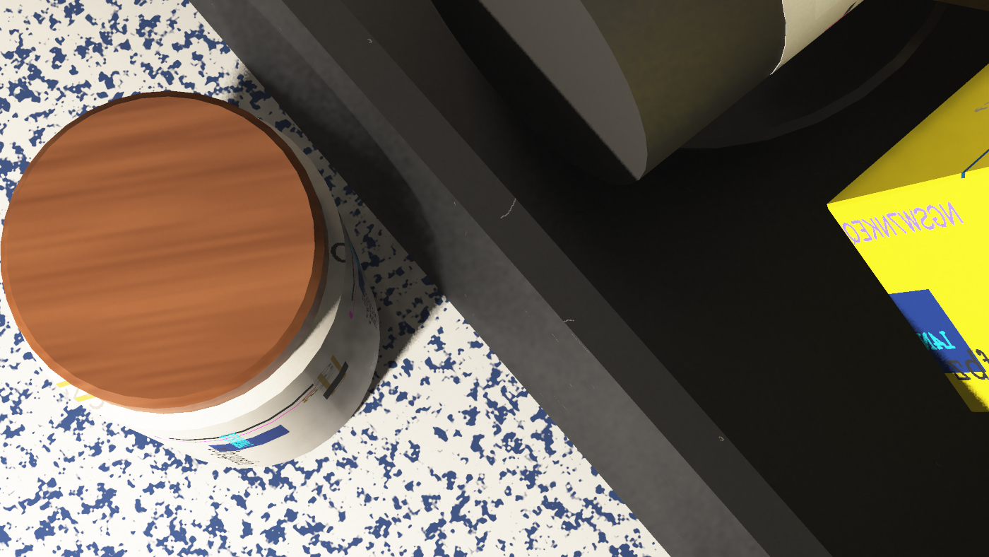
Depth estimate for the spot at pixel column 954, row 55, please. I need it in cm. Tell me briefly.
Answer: It's 53.9 cm away.
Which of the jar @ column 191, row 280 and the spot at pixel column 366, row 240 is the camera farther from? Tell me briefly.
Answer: Farther: the spot at pixel column 366, row 240
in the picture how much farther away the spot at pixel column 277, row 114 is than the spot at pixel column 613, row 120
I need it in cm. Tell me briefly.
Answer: Roughly 17.8 cm.
